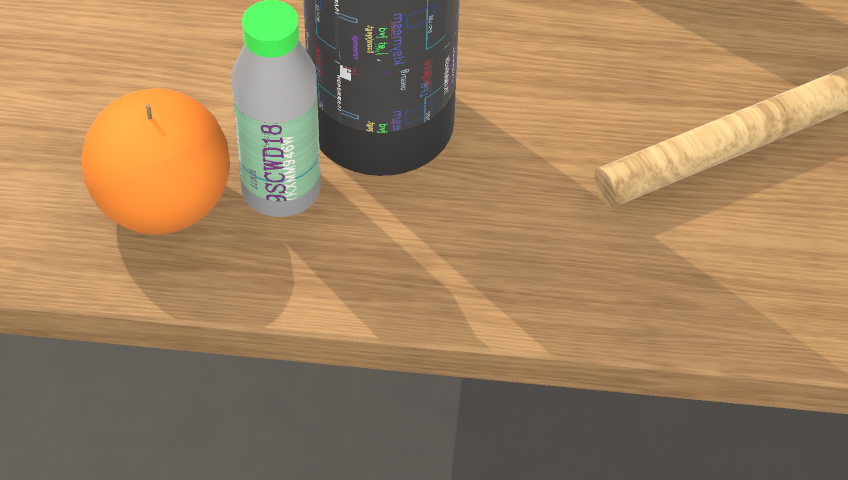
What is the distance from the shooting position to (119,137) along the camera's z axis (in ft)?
3.73

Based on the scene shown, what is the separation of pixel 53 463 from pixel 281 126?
33.49 inches

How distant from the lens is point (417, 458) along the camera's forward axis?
6.245 feet

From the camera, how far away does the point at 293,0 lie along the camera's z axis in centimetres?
130.1

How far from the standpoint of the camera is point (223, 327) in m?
1.15

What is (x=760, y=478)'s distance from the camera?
1896 millimetres

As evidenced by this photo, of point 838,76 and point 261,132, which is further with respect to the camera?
point 838,76

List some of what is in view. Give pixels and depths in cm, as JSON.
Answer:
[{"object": "bottle", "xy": [276, 113], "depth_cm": 112.2}]

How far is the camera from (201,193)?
114.7 centimetres

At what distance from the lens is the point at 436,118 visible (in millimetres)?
1196

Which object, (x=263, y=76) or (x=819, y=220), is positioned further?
(x=819, y=220)

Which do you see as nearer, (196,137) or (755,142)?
(196,137)

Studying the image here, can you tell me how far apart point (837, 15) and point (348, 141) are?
1.094ft

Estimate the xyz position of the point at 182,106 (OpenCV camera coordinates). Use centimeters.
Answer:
(-13.5, -7.5, 115.0)

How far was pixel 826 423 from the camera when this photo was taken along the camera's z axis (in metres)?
1.93

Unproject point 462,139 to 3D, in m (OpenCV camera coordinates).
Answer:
(0.023, -0.060, 1.234)

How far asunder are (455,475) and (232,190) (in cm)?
74.2

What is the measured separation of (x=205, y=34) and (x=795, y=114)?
0.37 m
